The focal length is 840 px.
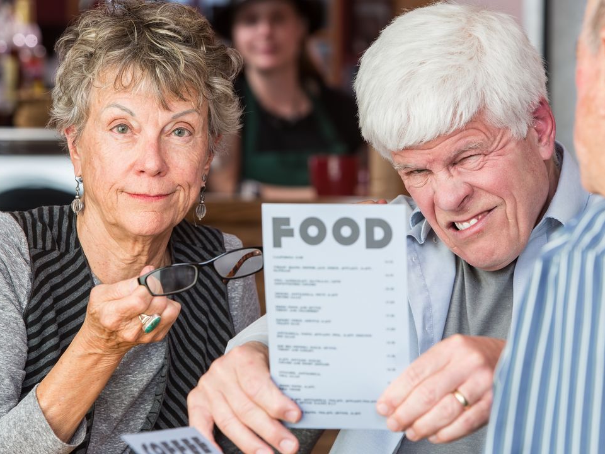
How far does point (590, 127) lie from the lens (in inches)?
36.4

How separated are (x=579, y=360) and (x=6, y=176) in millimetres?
3929

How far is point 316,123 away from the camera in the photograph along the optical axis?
5.11 metres

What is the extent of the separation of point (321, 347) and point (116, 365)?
1.62 feet

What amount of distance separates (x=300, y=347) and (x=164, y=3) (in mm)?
959

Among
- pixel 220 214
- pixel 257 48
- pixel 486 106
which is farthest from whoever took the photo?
pixel 257 48

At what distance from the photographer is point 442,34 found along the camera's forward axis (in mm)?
1394

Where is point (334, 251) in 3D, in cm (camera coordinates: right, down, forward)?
(4, 3, 102)

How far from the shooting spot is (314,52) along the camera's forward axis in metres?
5.95

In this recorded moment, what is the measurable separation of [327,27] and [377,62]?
4632 millimetres

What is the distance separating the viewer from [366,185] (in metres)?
3.61

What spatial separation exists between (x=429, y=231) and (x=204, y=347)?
520mm

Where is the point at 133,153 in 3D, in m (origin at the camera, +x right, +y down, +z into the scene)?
(-0.32, -0.14, 1.59)

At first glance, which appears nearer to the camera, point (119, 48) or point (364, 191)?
point (119, 48)

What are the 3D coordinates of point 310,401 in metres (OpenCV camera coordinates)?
(0.01, 0.22, 1.07)

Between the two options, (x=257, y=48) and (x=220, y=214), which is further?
(x=257, y=48)

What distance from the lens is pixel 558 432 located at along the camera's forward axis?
0.79 m

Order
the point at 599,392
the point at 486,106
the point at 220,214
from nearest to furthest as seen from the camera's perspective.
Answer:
the point at 599,392 → the point at 486,106 → the point at 220,214

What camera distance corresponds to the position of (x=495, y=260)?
1.46 meters

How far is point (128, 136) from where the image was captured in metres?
1.61

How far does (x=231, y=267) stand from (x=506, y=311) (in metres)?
0.50

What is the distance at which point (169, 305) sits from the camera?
1.32 m
